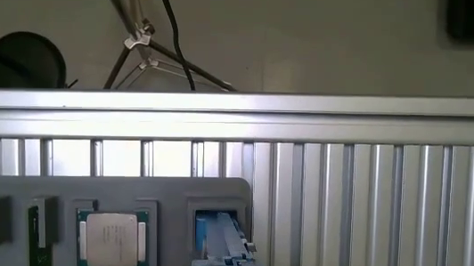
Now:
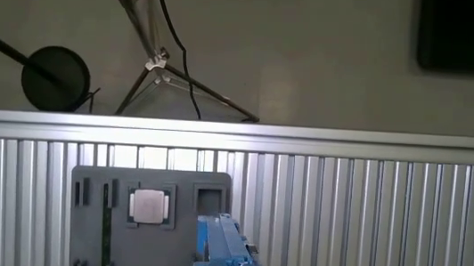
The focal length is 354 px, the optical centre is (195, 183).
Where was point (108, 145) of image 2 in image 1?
[41, 140]
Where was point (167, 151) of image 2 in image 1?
[142, 146]
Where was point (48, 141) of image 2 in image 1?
out of view
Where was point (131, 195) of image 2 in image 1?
[81, 223]
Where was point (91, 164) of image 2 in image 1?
[15, 172]
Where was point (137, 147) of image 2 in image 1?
[91, 141]
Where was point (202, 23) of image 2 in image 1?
out of view
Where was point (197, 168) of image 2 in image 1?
[192, 172]
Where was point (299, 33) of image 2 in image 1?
[308, 6]
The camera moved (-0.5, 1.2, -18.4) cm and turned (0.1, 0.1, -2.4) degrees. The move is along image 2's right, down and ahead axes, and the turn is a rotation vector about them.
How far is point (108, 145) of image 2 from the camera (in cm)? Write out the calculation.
Same point in image 1: (41, 140)
Lens distortion: small
Without the rotation = (41, 140) rotated by (-0.1, -0.1, 2.4) degrees = (42, 134)
Shift in x = 42 - 108 = -66 px
Pixels from centre = 42 - 195 = -153 px
Depth = (focal length * move right - pixels from centre * move ahead) / shift = (354 * (-0.5) - (-153) * (-18.4)) / (-66) = (-177 - 2815.2) / (-66) = -2992.2 / (-66) = 45.3 cm
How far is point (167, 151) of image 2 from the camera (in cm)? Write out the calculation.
Same point in image 1: (142, 146)
Lens distortion: small
Without the rotation = (142, 146) rotated by (-0.1, -0.1, 2.4) degrees = (143, 144)
Shift in x = 143 - 167 = -24 px
Pixels from centre = 143 - 195 = -52 px
Depth = (focal length * move right - pixels from centre * move ahead) / shift = (354 * (-0.5) - (-52) * (-18.4)) / (-24) = (-177 - 956.8) / (-24) = -1133.8 / (-24) = 47.2 cm
